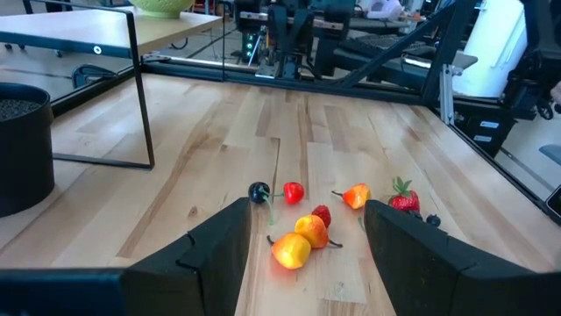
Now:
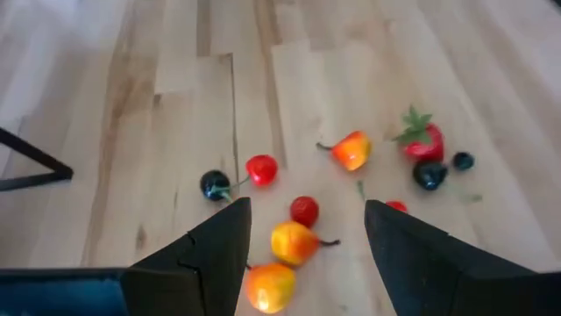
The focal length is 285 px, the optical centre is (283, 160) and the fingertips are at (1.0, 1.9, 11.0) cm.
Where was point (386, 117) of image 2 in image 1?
[381, 190]
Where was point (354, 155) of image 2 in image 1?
[359, 196]
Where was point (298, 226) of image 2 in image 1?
[318, 215]
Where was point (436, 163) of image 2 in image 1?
[415, 211]
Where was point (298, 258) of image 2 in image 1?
[315, 238]
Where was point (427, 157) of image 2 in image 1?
[408, 207]
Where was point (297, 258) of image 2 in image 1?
[314, 238]
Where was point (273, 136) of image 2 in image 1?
[302, 181]
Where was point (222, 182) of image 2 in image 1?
[266, 187]
